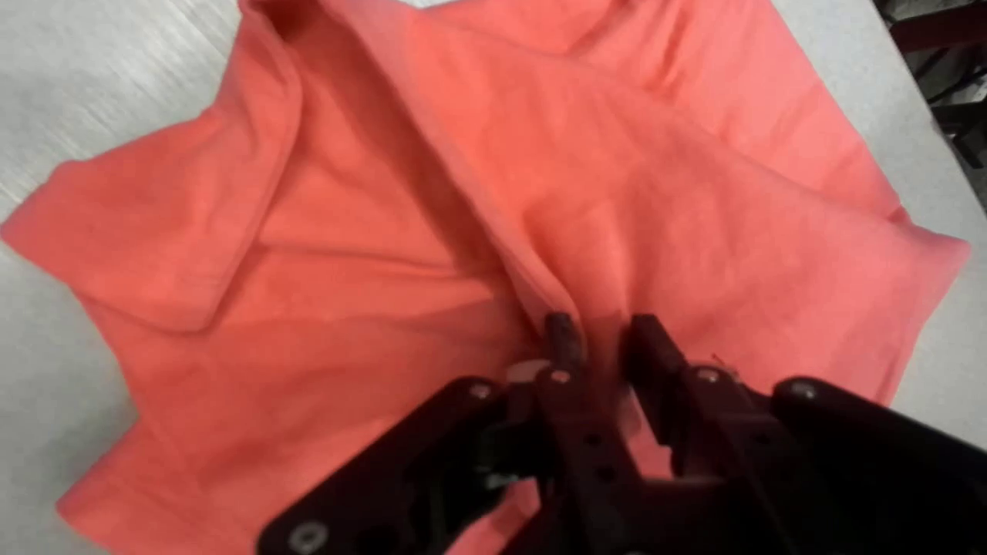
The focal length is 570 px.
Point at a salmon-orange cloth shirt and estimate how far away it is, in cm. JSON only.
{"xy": [471, 164], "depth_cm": 17.0}
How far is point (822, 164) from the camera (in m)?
0.226
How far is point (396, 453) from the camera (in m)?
0.101
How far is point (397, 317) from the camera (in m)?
0.192
